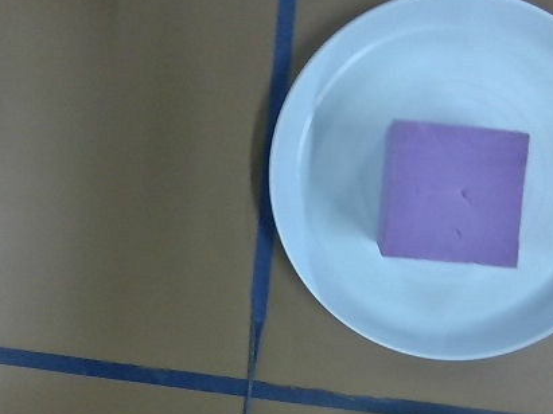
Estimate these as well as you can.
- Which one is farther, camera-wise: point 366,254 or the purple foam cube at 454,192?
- It's point 366,254.
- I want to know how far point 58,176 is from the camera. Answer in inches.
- Point 58,176 sits about 14.2 inches away.
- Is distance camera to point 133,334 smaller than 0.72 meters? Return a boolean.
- true
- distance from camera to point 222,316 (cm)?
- The camera is 35.2 centimeters from point 222,316.
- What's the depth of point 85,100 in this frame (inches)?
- Depth: 14.0 inches.
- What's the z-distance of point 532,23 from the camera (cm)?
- Around 31.9 centimeters.
